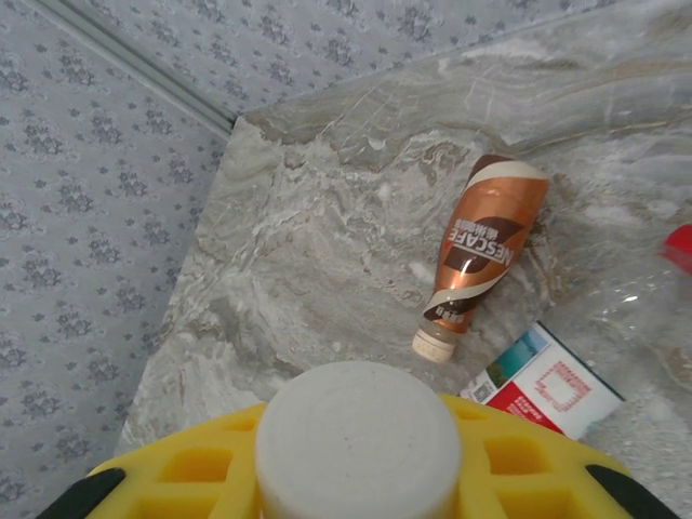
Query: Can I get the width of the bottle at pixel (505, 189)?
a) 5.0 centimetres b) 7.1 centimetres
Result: a)
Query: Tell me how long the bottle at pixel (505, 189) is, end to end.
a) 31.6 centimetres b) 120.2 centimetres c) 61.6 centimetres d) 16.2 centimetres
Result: d)
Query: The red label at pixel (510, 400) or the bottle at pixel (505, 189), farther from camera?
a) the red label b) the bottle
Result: b)
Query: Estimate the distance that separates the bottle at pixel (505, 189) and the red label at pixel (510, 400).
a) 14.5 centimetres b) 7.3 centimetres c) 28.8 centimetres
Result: a)
